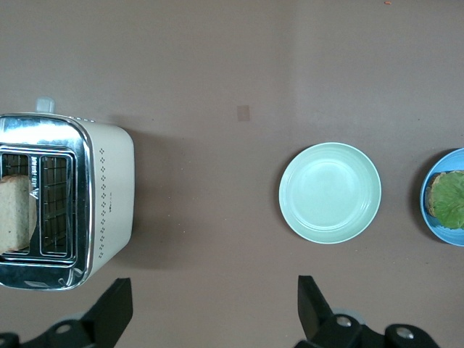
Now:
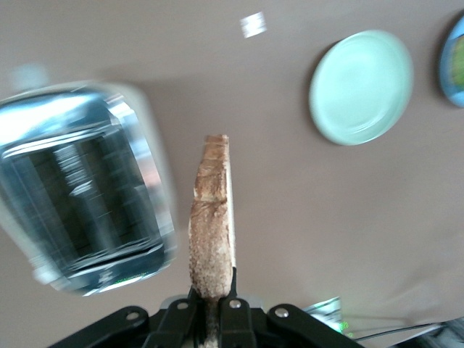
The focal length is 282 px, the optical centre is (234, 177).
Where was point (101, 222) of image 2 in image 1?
[40, 225]
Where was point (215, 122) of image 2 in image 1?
[190, 181]
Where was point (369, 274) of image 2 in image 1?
out of view
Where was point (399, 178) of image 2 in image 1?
[363, 295]
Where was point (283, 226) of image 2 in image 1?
[228, 301]
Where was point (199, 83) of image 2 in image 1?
[185, 145]
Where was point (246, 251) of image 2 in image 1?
[186, 313]
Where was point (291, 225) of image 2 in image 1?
[237, 304]
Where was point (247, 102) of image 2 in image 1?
[222, 173]
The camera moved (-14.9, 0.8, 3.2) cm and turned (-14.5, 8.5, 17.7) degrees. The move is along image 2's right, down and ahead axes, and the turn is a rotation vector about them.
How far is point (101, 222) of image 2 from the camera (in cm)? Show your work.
Same point in image 1: (40, 225)
Lens distortion: small
Without the rotation = (40, 225) rotated by (14.5, -8.5, -17.7) degrees = (-3, 223)
Shift in x = -3 - 101 = -104 px
Pixels from centre = -3 - 234 = -237 px
Depth = (focal length * move right - pixels from centre * move ahead) / shift = (282 * (-14.9) - (-237) * 3.2) / (-104) = (-4201.8 - (-758.4)) / (-104) = -3443.4 / (-104) = 33.1 cm
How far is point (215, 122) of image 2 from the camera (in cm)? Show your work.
Same point in image 1: (190, 181)
Lens distortion: small
Without the rotation = (190, 181) rotated by (14.5, -8.5, -17.7) degrees = (137, 129)
Shift in x = 137 - 215 = -78 px
Pixels from centre = 137 - 234 = -97 px
Depth = (focal length * move right - pixels from centre * move ahead) / shift = (282 * (-14.9) - (-97) * 3.2) / (-78) = (-4201.8 - (-310.4)) / (-78) = -3891.4 / (-78) = 49.9 cm
